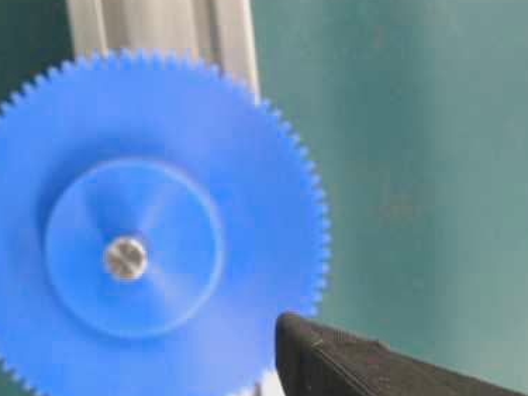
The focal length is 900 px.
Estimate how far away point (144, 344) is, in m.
0.293
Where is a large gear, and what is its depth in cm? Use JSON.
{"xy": [141, 210], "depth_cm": 27.8}
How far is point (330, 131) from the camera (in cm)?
32.4
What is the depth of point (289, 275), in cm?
28.6
